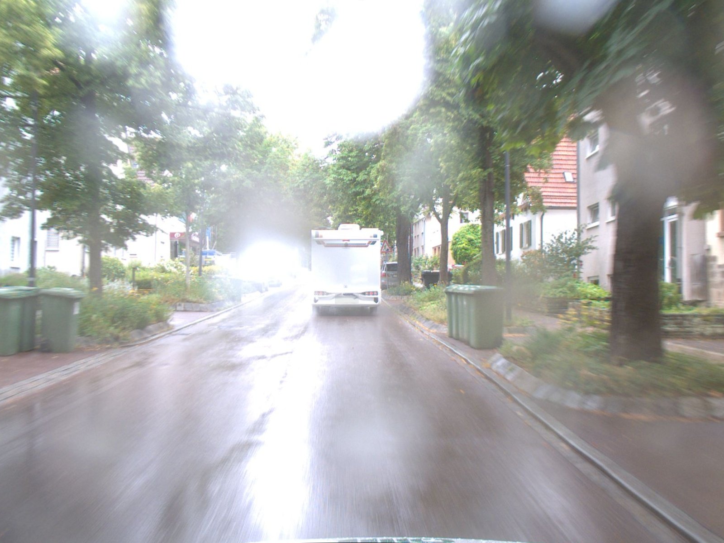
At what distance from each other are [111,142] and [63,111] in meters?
1.20

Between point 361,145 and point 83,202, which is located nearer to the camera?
point 83,202

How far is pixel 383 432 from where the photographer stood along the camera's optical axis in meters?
6.84

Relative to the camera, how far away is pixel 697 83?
848cm

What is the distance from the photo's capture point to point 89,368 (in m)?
11.2

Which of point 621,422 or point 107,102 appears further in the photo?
point 107,102

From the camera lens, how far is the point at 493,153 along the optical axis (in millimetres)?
17508

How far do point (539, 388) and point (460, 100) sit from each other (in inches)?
180

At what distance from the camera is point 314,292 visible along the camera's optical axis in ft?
74.4

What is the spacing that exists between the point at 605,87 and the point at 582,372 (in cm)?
292

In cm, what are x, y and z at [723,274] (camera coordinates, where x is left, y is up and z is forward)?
(-949, -8, 1922)

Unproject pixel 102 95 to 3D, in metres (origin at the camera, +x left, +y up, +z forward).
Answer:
(5.98, 3.85, 16.75)

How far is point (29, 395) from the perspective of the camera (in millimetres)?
8619

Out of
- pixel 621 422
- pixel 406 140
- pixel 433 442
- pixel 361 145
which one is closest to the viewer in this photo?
pixel 433 442

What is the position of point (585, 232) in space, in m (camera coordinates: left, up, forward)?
(-9.11, 1.49, 29.75)

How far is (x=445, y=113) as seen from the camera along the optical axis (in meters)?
15.7

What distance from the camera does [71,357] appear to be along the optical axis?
12318mm

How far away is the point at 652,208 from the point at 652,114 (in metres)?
1.06

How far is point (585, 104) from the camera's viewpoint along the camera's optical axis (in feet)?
25.3

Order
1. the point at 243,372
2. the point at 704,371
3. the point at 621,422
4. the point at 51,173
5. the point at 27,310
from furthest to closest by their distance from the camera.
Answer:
the point at 51,173 > the point at 27,310 > the point at 243,372 > the point at 704,371 > the point at 621,422

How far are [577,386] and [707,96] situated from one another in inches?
134

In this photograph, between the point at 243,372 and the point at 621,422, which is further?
the point at 243,372

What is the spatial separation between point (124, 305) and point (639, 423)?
445 inches
